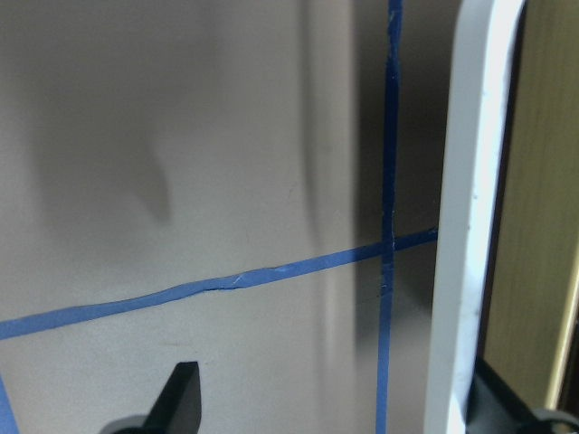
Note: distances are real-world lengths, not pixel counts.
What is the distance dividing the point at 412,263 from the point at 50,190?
0.240 m

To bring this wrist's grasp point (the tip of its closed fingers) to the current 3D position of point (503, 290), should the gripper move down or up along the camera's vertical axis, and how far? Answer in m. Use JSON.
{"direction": "up", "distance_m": 0.029}

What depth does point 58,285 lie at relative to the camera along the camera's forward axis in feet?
0.719

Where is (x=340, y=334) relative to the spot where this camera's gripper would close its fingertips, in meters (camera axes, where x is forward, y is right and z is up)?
(0.146, 0.023, -0.028)

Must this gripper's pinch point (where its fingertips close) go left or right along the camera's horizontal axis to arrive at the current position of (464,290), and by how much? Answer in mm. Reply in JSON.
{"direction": "right", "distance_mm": 45}

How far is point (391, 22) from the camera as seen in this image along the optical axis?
24.9cm

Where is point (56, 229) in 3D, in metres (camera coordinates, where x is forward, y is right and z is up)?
(0.211, -0.120, -0.007)

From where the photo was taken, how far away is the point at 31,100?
0.191m

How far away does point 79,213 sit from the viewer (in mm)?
213

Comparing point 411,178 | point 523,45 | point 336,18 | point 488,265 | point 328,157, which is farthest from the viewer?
point 411,178

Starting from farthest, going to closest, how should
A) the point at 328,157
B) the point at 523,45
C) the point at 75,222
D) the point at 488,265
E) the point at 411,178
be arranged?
1. the point at 411,178
2. the point at 328,157
3. the point at 75,222
4. the point at 488,265
5. the point at 523,45

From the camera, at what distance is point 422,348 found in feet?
1.132

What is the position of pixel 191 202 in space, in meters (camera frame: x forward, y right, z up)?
(0.234, -0.057, 0.008)

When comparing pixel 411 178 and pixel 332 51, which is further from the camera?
pixel 411 178

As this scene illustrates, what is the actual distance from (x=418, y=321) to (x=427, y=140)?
0.472 feet

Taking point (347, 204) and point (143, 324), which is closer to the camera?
point (143, 324)

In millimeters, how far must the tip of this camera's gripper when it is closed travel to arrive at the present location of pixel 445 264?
60

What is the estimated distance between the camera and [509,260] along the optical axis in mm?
162

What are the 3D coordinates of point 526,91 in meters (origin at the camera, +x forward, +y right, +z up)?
(0.141, 0.079, 0.042)

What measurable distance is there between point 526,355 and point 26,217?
232 mm

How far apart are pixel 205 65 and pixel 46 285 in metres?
0.141

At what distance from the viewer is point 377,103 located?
0.262 meters

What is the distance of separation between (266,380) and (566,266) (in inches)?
8.31

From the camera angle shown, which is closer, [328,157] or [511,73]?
[511,73]

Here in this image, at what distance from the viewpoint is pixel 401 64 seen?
10.24 inches

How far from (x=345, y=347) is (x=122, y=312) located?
0.160 metres

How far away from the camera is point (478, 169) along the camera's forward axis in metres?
0.136
